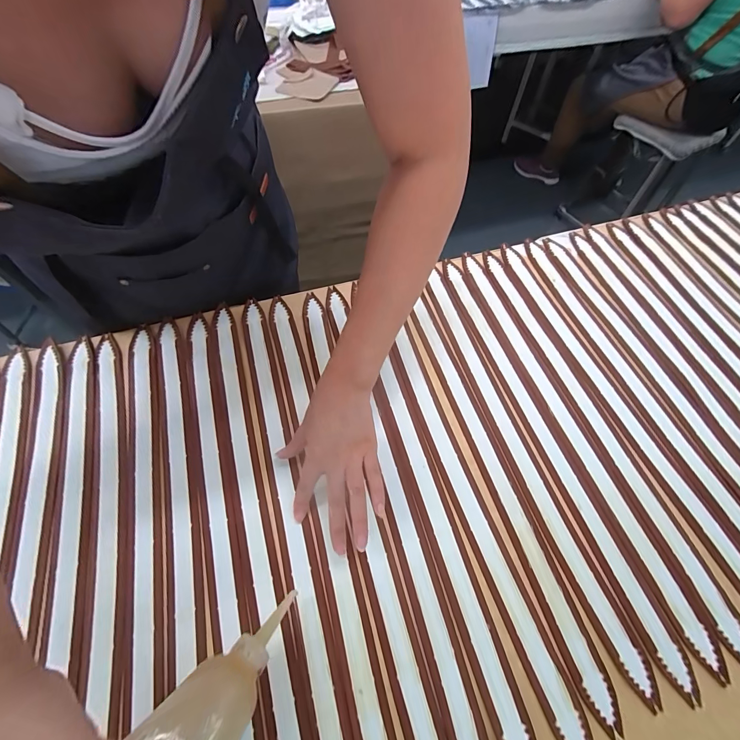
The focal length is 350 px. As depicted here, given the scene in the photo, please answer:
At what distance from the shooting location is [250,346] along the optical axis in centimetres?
49.3

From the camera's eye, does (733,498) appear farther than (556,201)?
No

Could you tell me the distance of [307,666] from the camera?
333 mm

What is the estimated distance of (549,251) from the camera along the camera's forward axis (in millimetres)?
588

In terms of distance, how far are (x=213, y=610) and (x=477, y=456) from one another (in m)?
0.327

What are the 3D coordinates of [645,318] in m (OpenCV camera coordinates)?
(0.408, -0.077, 0.524)

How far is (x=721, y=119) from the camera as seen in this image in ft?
3.649

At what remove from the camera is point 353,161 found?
1125mm

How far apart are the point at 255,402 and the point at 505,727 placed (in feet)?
1.345

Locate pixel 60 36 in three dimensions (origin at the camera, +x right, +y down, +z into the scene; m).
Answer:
(-0.164, -0.177, 0.188)

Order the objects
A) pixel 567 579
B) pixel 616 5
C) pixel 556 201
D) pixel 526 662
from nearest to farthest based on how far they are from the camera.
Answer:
pixel 526 662 < pixel 567 579 < pixel 616 5 < pixel 556 201

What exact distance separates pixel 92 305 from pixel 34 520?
0.813 ft

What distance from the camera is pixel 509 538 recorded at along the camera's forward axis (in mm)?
390

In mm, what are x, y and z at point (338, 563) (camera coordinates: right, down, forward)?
(-34, 205, 375)

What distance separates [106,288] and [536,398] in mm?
557

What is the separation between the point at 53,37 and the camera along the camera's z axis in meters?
0.186

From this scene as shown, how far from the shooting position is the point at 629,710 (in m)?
0.321

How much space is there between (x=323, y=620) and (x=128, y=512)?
24.0 cm

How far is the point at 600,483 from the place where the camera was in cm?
41.7

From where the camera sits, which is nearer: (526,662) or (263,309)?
(526,662)

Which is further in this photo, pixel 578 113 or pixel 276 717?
pixel 578 113

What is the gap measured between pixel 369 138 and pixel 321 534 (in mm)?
1170

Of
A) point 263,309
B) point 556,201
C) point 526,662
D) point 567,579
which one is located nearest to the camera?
point 526,662
